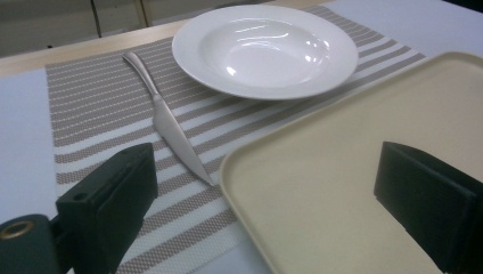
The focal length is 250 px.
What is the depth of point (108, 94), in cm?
27.0
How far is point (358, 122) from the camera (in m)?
0.245
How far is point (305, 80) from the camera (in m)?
0.265
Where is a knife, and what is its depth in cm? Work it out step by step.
Pixel: (166, 120)
Endpoints: (155, 127), (174, 116)
Size in the image = sqrt((174 - 155)^2 + (127 - 116)^2) = 22 px
True size ≈ 2.1 cm
Depth = focal length * true size / size in the image = 250 * 2.1 / 22 = 23.9 cm
